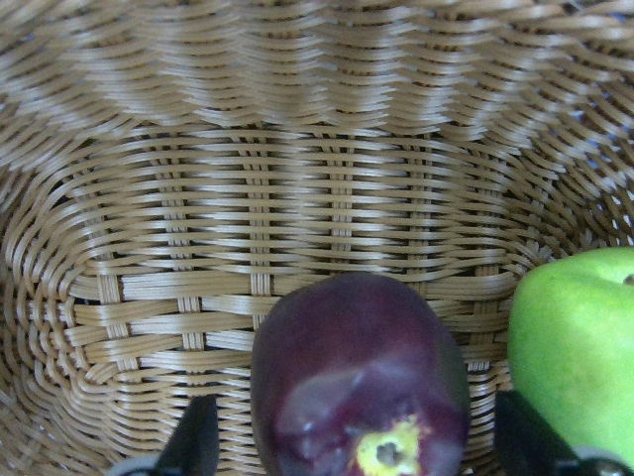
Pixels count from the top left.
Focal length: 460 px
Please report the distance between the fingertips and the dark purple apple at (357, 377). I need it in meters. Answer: roughly 0.037 m
